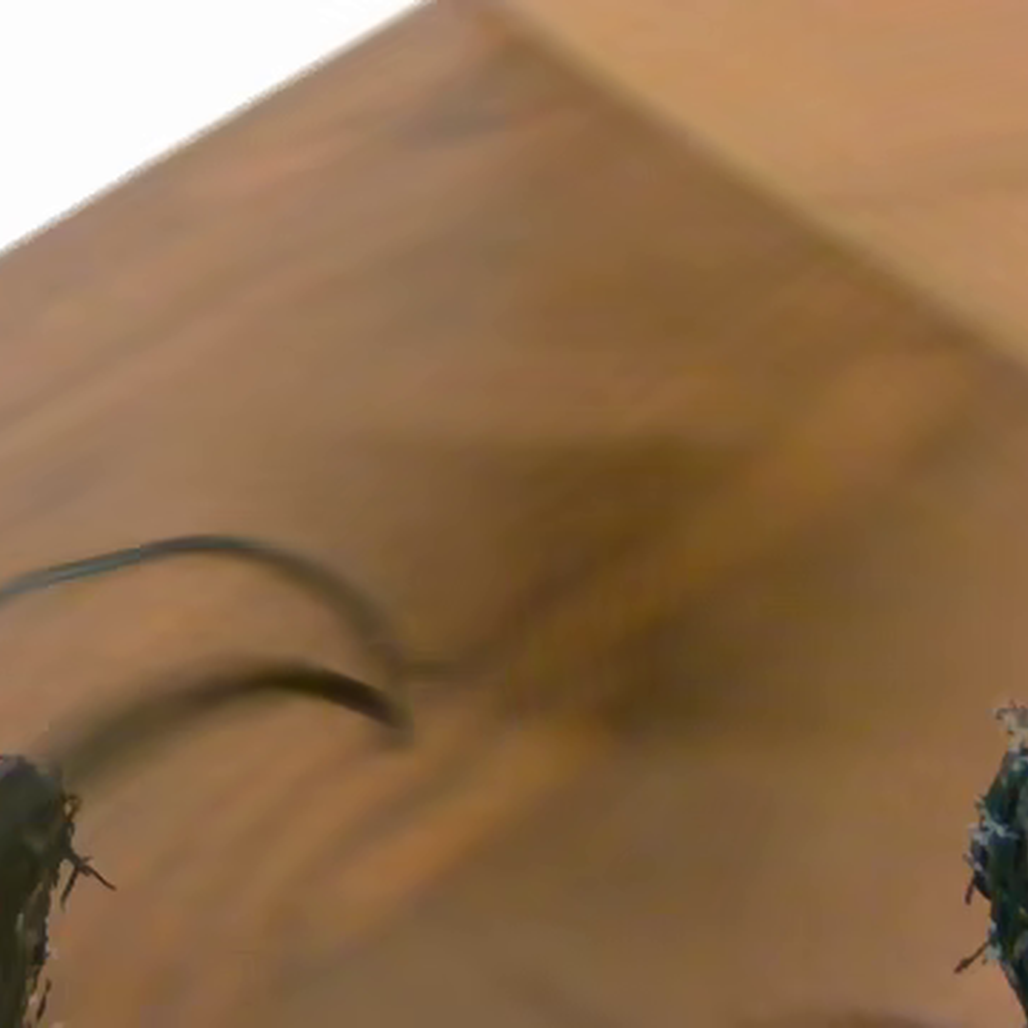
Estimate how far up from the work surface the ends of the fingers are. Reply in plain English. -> To bring its tips level with the work surface, the hand must descend 16.2cm.
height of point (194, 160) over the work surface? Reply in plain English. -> Measured up from the work surface, point (194, 160) is at 0.0cm.
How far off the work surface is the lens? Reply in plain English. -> The lens's height over the work surface is 26.0cm.
